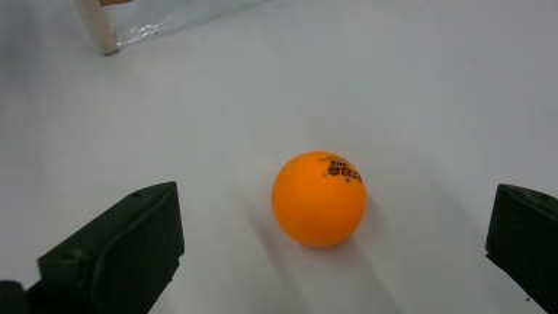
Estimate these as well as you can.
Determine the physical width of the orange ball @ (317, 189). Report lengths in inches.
around 1.5 inches
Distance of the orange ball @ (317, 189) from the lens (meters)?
around 0.118 meters
